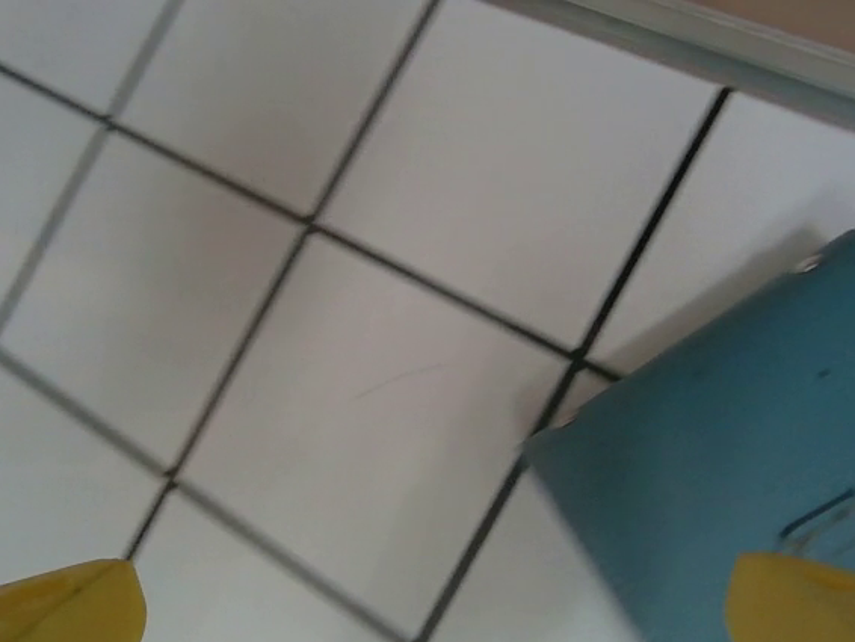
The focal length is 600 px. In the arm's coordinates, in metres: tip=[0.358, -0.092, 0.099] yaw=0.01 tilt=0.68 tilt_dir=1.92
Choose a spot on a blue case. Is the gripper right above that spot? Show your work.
Blue case: at (754, 438)
Going straight down, the gripper lands at: (508, 534)
Gap right in the picture ≈ 0.064 m
Gap up in the picture ≈ 0.025 m
Picture right, in the arm's axes = (cos(yaw), sin(yaw)) = (cos(0.01), sin(0.01)) = (1.000, 0.010)
Picture up, in the arm's axes = (-sin(yaw), cos(yaw)) = (-0.010, 1.000)
Move = gap right * picture right + gap up * picture up = 0.064 * (1.000, 0.010) + 0.025 * (-0.010, 1.000) = (0.064, 0.026) m
Goal = tip + move = (0.358, -0.092) + (0.064, 0.026) = (0.422, -0.066) m
Distance to move = sqrt(0.064^2 + 0.026^2) = 0.069 m
Lined up (within 0.02 m)? 0.069 >= 0.02, so no
